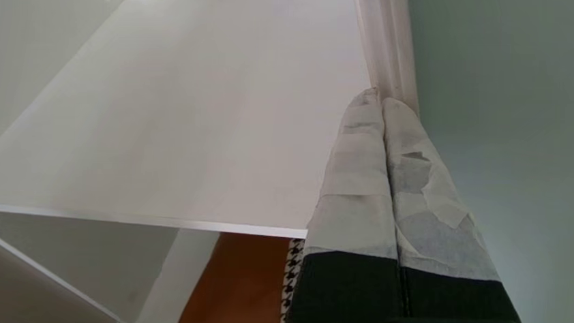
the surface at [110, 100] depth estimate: 65.4 centimetres
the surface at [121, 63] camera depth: 71.4 centimetres
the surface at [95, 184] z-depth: 55.0 centimetres
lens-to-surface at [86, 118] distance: 64.2 centimetres
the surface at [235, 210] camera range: 46.9 centimetres
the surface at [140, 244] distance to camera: 94.4 centimetres
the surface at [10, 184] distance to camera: 59.4 centimetres
